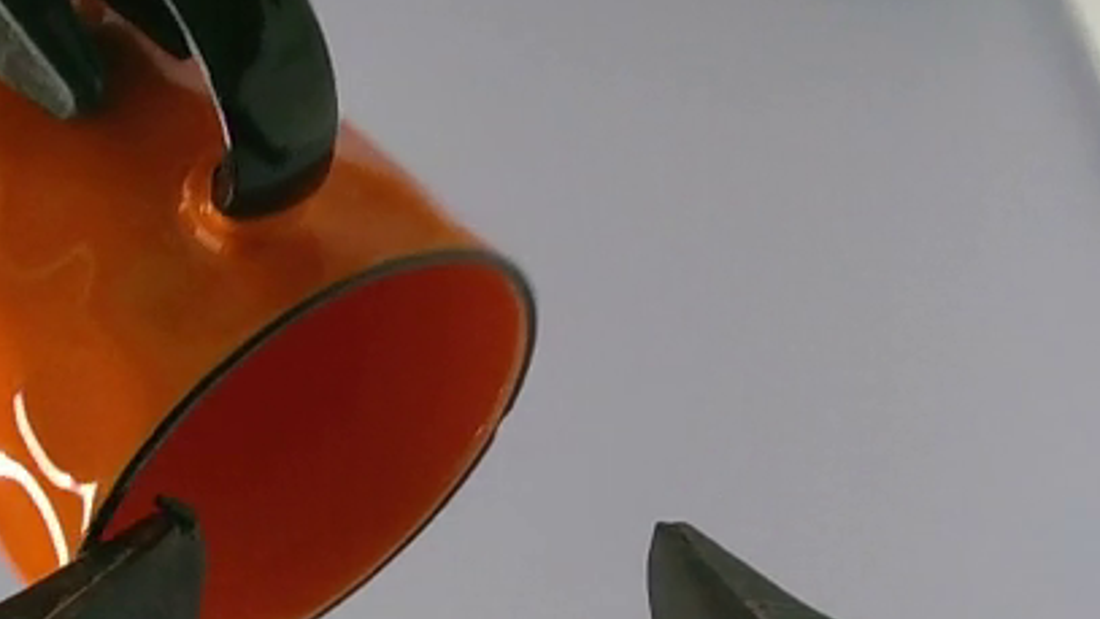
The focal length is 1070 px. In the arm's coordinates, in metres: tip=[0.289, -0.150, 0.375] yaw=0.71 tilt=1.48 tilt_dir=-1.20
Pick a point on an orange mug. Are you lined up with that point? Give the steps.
Orange mug: at (109, 336)
Going straight down, the gripper lands: right of the picture
Offset right in the picture ≈ -0.042 m
Offset up in the picture ≈ 0.003 m
Picture right, in the arm's axes = (cos(yaw), sin(yaw)) = (cos(0.71), sin(0.71)) = (0.758, 0.652)
Picture up, in the arm's axes = (-sin(yaw), cos(yaw)) = (-0.652, 0.758)
Move = offset right × picture right + offset up × picture up = -0.042 × (0.758, 0.652) + 0.003 × (-0.652, 0.758) = (-0.034, -0.025) m
Target = tip + move = (0.289, -0.150) + (-0.034, -0.025) = (0.255, -0.175) m
Distance to move = √((-0.034)² + (-0.025)²) = 0.042 m
Lined up (within 0.02 m)? 0.042 ≥ 0.02, so no
